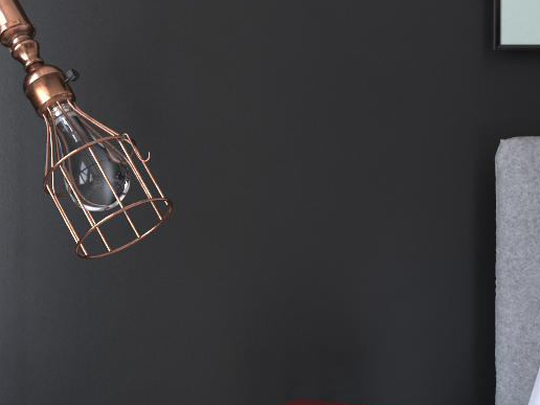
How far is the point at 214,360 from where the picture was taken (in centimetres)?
233

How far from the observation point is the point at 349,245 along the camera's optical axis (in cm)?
235

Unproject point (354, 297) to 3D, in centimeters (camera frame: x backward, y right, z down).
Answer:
(-234, 21, 24)

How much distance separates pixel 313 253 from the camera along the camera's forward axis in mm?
2344

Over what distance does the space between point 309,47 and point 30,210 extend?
813 millimetres

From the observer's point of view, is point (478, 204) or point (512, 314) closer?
point (512, 314)

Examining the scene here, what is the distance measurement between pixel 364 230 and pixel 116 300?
2.14 feet

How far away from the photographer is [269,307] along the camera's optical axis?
2.34 meters

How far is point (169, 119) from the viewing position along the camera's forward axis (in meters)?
2.35

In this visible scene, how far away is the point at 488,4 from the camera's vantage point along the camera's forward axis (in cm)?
237

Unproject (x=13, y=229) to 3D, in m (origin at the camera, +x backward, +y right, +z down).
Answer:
(-2.33, -0.65, 0.07)

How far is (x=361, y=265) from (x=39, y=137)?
0.87m

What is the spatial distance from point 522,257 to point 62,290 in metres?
1.13

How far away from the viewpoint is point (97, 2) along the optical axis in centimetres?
235

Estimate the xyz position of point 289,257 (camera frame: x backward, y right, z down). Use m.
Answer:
(-2.34, 0.05, 0.14)

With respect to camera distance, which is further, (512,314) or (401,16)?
(401,16)

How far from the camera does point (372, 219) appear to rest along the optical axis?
2349 mm

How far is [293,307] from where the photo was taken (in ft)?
7.67

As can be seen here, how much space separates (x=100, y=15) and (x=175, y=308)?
0.76m

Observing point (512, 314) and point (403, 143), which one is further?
point (403, 143)

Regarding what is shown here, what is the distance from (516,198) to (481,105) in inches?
11.3
